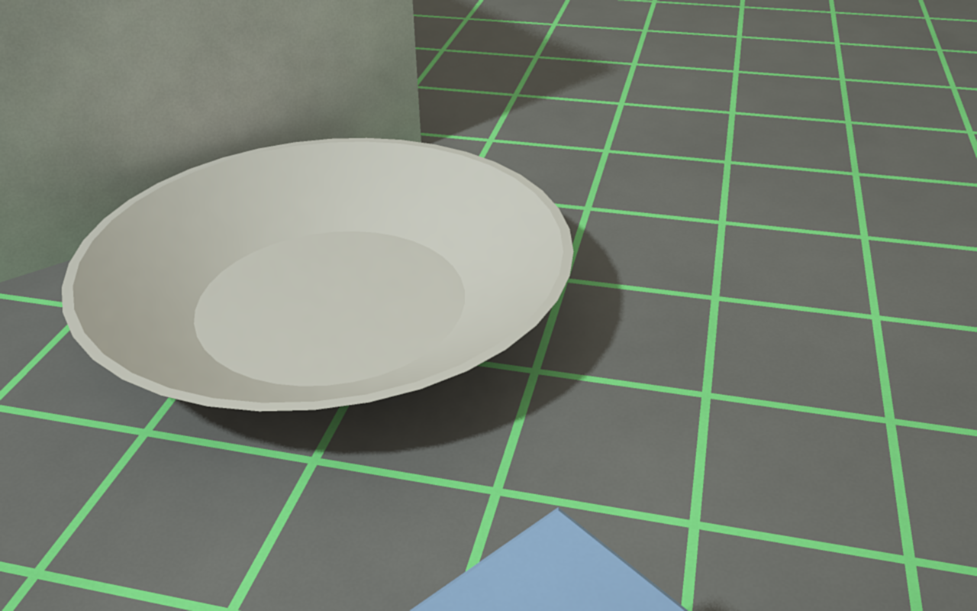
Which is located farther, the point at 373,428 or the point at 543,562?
the point at 373,428

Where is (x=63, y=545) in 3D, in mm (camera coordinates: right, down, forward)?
(-100, 57, 228)

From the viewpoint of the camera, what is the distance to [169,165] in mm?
338

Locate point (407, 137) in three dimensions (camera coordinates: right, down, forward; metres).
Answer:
(-0.033, -0.068, 0.393)

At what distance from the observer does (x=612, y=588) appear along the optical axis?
0.153m

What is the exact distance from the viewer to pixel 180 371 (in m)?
0.261

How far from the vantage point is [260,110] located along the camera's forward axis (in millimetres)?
348

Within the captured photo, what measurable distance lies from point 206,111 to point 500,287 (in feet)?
0.412

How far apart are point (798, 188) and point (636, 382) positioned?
13.6cm

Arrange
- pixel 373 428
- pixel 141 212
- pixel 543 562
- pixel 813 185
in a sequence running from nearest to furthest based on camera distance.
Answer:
pixel 543 562
pixel 373 428
pixel 141 212
pixel 813 185

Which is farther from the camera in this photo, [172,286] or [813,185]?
[813,185]

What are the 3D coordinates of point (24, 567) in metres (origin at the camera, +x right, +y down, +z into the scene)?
(-0.107, 0.061, 0.223)

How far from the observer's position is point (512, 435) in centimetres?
25.7

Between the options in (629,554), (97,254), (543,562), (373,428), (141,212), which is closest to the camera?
(543,562)

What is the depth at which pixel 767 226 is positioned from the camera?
34.3 centimetres

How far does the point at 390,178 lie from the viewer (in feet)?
1.129

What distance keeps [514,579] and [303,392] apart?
120 mm

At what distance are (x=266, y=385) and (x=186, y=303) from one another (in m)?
0.052

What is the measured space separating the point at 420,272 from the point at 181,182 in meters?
0.089

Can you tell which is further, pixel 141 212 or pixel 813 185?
pixel 813 185

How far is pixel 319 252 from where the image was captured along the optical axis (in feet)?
1.070

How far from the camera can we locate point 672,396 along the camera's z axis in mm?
269

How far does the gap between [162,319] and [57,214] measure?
6.7cm
